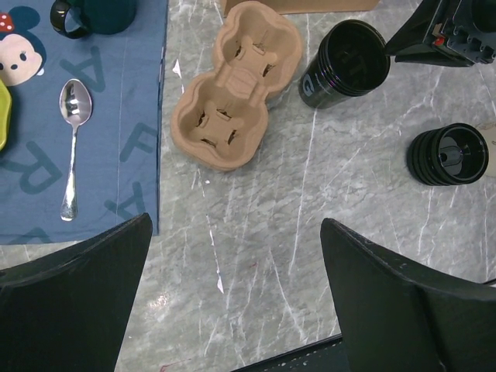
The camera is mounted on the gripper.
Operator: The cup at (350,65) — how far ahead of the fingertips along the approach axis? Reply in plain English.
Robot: Depth-wise, along the approach, the cup at (350,65) lies in front of the fingers by 30.8 centimeters.
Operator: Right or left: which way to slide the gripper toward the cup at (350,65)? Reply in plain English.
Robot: In this image, the cup at (350,65) sits on the gripper's right.
